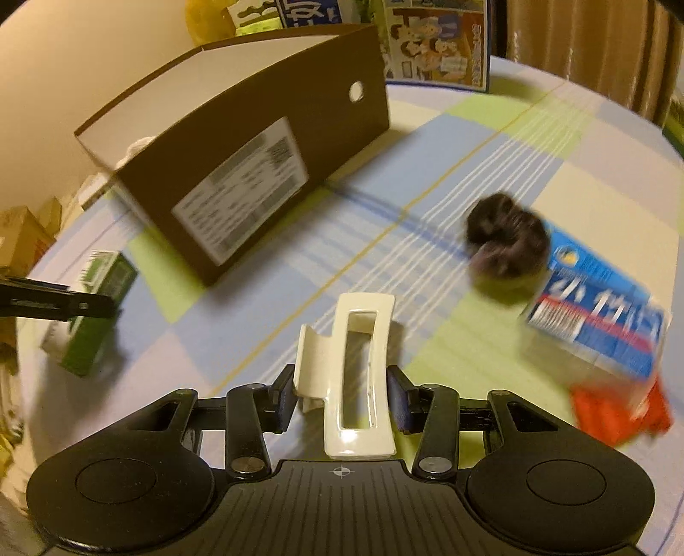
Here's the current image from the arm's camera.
If I drew a straight line from the blue-and-white packet seen at <599, 316> to the white barcode label seen at <241, 188>, how long would it be in mm?
Answer:
232
If I drew a straight line from the point at <297, 387> to the point at <487, 48>, how long would it be in mm?
Answer:
411
If I drew a straight line from the point at <411, 253> to the point at <546, 244>, how long would it be in mm?
Answer:
91
If I drew a straight line from the point at <558, 205> to the point at <473, 72>, how long would it be in mm?
Answer:
228
Out of the blue-and-white packet seen at <599, 316> and the white barcode label seen at <241, 188>, which one is the farther away?
Answer:
white barcode label
Please tell me the depth of the point at <411, 253> as seen from the camera. Give it in mm.
Answer:
213
How far from the camera would you say the point at <558, 205> is in mm?
Answer:
213
